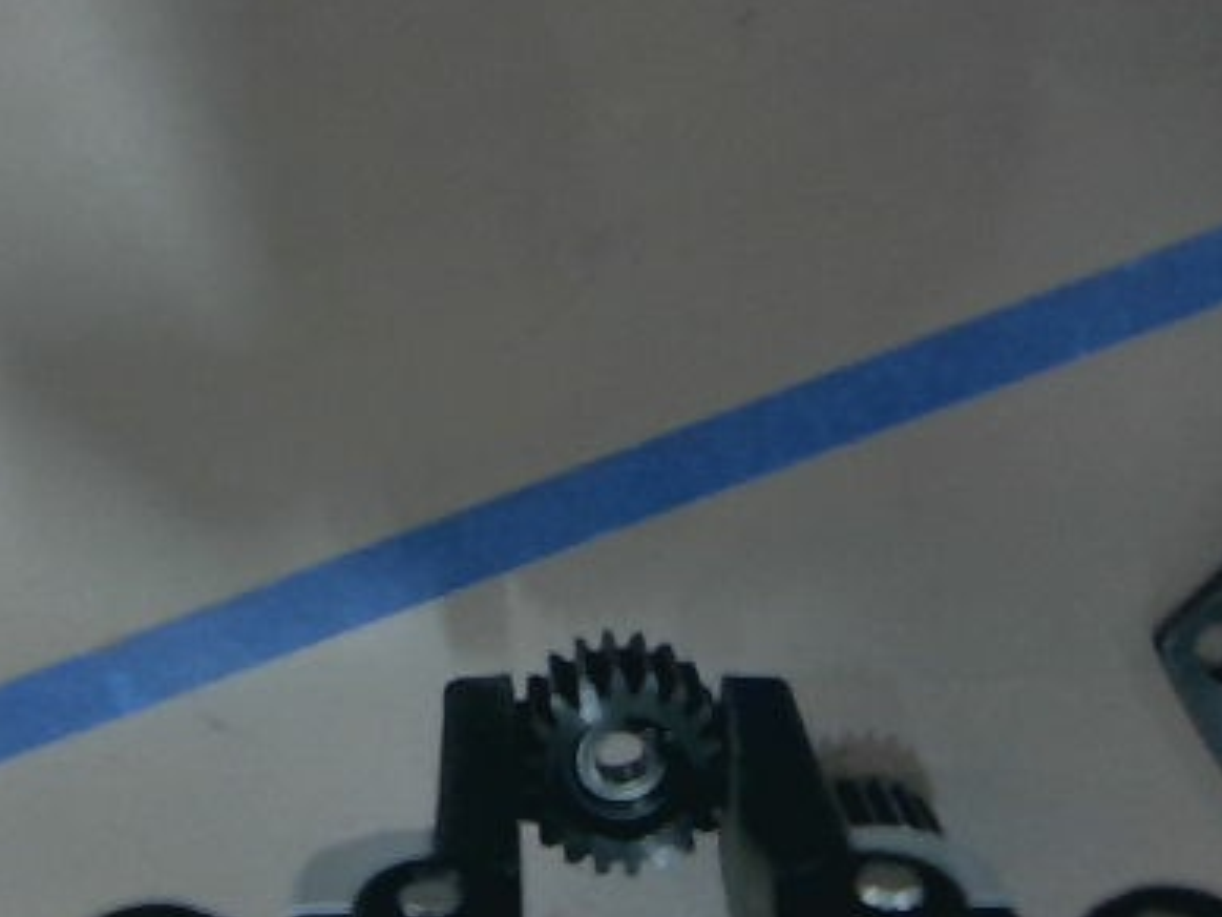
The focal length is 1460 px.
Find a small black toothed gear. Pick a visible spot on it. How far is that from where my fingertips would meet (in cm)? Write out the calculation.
Where the fingertips would meet: pixel (616, 769), depth ≈ 16.0 cm
Small black toothed gear: pixel (609, 805), depth ≈ 13.5 cm
Forward = object depth − fingertip depth = 13.5 − 16.0 = -2.5 cm
Right of the fingertips ≈ -0.3 cm
Down from the fingertips ≈ -0.6 cm
Straight-line distance = √(forward² + right² + down²) = √((-2.5)² + (-0.3)² + (-0.6)²) = 2.6 cm
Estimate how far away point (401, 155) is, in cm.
16.8
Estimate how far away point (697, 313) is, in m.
0.175
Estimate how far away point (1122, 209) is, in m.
0.176
